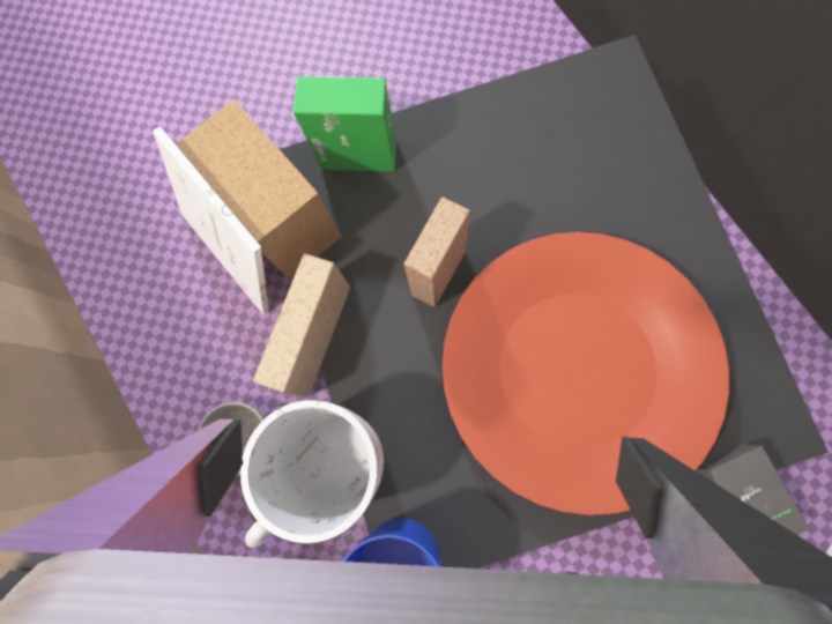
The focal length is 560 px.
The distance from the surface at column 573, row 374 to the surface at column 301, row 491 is 245mm.
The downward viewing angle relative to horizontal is 78 deg.
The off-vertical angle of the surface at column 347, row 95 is 90 deg.
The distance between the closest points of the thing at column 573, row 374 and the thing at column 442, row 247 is 18mm.
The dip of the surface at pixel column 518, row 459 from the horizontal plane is 28 deg.
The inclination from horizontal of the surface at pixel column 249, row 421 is 0 deg.
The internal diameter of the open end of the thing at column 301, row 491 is 82mm.
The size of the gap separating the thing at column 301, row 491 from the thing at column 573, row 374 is 61mm.
